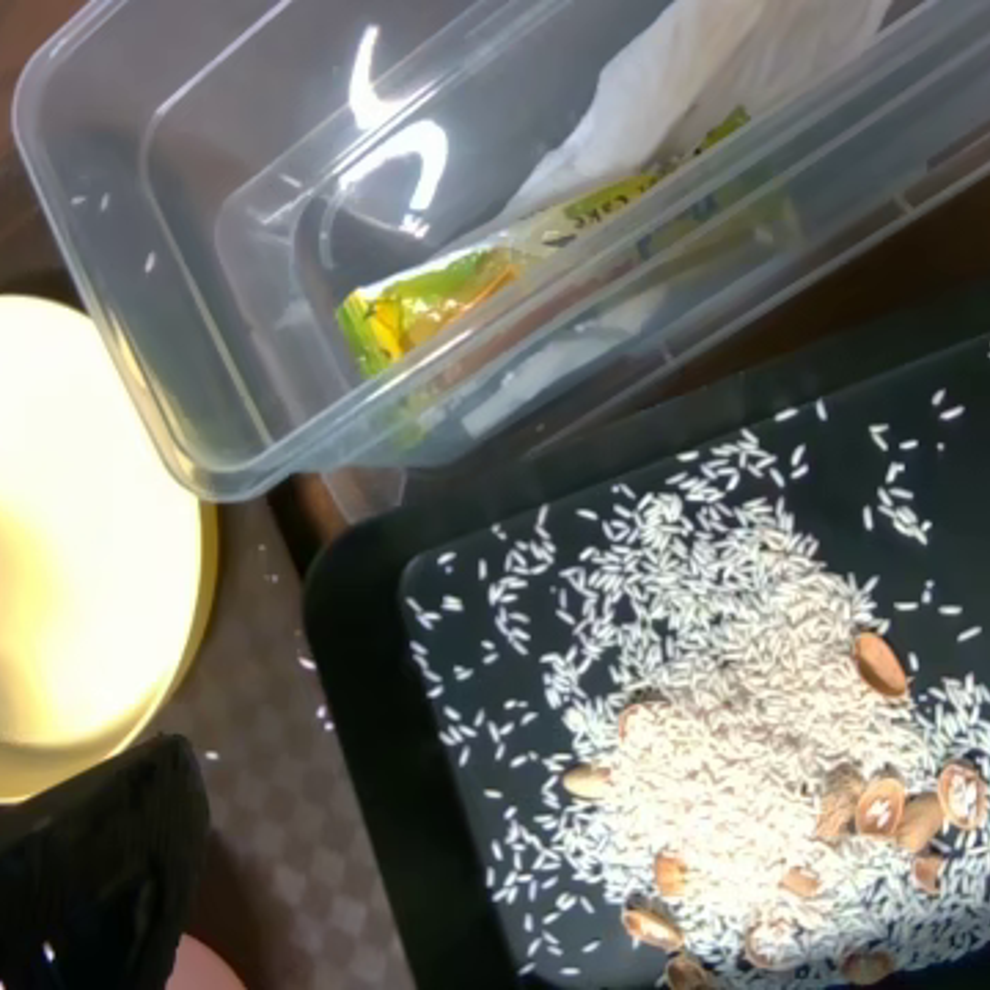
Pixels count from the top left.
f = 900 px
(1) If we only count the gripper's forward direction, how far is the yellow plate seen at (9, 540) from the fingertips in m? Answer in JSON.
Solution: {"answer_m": 0.232}
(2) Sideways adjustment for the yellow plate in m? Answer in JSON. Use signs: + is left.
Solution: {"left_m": 0.244}
